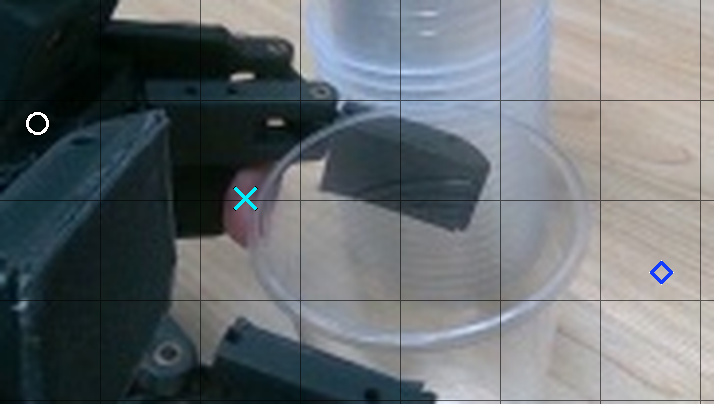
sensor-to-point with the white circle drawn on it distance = 188 mm
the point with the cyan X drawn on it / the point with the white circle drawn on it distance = 53 mm
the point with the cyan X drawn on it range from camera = 215 mm
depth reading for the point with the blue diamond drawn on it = 273 mm
